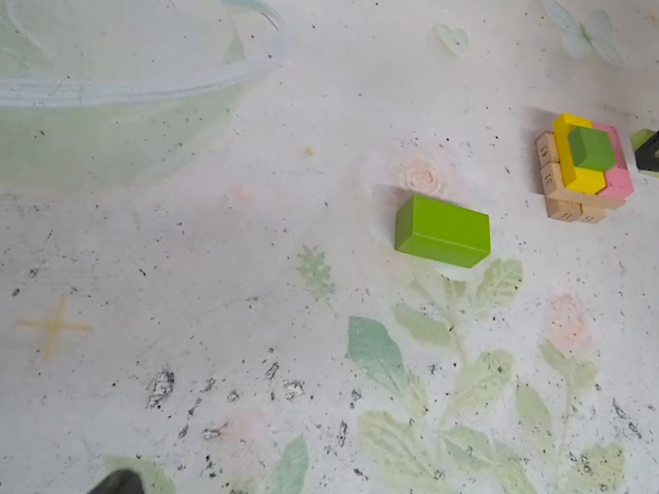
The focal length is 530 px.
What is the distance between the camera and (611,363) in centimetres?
38.9

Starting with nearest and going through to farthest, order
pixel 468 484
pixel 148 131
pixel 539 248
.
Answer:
1. pixel 468 484
2. pixel 148 131
3. pixel 539 248

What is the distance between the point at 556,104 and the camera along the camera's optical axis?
47.8 cm

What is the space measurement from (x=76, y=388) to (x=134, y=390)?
0.026m

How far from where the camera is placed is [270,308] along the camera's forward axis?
0.330 metres

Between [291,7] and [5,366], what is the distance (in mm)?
295

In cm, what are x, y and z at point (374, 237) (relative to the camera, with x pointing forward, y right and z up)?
(36.8, 3.3, 0.7)

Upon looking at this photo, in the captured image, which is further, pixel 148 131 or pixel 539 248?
pixel 539 248

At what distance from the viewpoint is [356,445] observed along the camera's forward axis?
316mm

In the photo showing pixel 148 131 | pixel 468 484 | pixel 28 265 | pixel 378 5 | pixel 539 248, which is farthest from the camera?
pixel 378 5

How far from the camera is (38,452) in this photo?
10.89 inches

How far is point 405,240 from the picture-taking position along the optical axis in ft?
1.163

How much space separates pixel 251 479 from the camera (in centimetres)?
29.6

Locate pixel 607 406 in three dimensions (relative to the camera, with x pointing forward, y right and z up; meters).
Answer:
(0.374, 0.206, -0.109)

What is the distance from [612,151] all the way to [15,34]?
0.420 metres

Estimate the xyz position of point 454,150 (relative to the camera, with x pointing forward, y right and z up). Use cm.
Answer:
(41.8, 10.3, 7.5)

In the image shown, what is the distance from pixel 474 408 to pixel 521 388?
41 millimetres

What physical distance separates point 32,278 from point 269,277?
0.394 ft

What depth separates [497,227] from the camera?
0.402m

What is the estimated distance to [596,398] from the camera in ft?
1.227

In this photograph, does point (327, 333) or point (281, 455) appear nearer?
point (281, 455)

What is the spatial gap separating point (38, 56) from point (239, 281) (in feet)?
0.583

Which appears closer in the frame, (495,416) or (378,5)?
(495,416)
